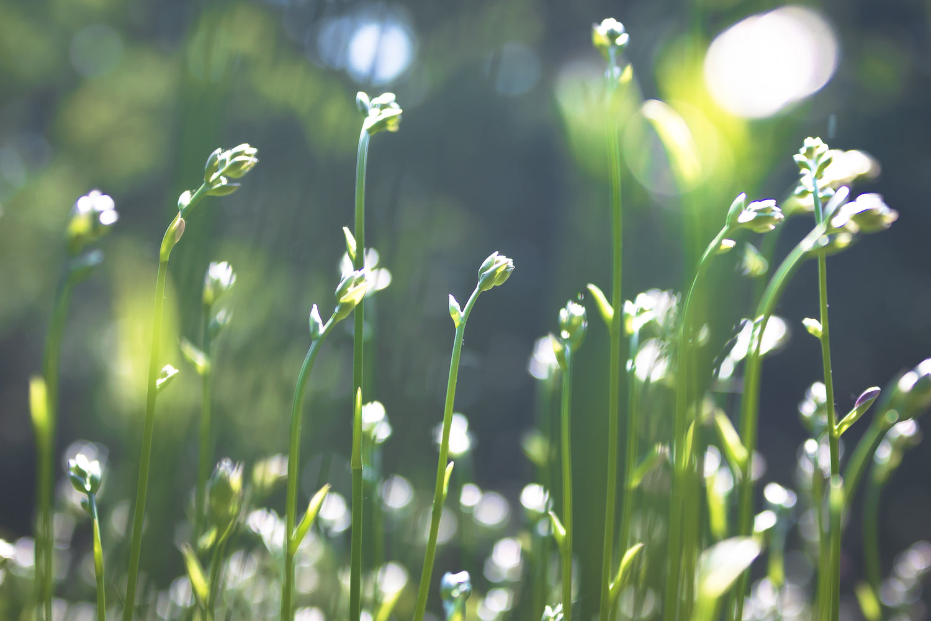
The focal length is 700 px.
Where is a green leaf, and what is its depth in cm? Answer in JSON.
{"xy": [308, 518], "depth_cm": 15.9}
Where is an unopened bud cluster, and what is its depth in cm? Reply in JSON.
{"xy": [89, 221], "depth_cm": 16.1}
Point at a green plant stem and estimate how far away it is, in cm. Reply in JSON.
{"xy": [205, 432], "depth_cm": 21.0}
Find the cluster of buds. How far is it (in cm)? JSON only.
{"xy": [224, 494], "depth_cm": 16.2}
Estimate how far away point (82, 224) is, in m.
0.160
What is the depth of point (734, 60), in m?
0.176
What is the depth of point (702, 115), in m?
0.163
